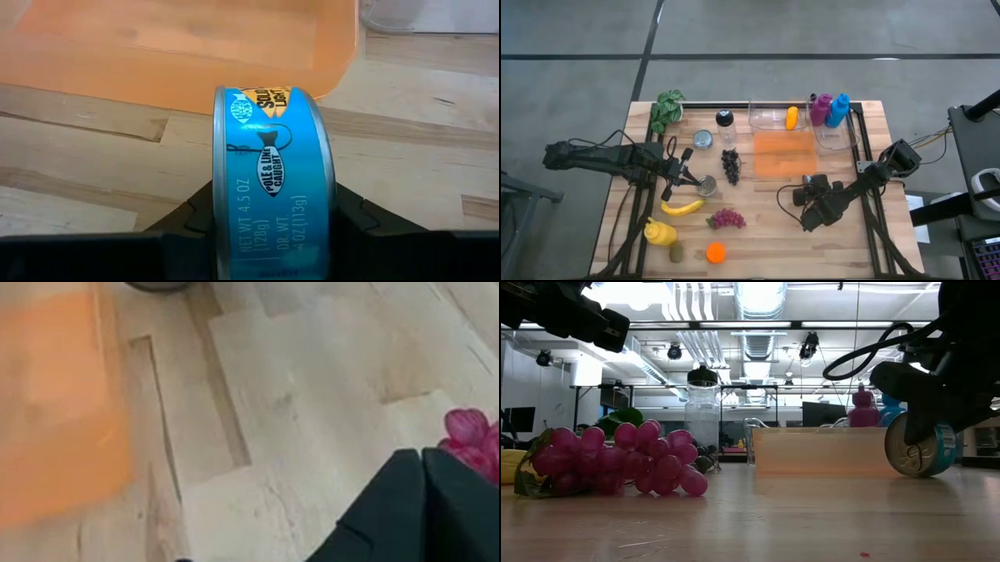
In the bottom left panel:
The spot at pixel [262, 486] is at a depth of 35 centimetres.
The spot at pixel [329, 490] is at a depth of 34 centimetres.
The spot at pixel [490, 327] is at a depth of 41 centimetres.
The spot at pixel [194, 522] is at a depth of 35 centimetres.
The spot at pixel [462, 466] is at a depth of 9 centimetres.
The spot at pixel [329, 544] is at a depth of 7 centimetres.
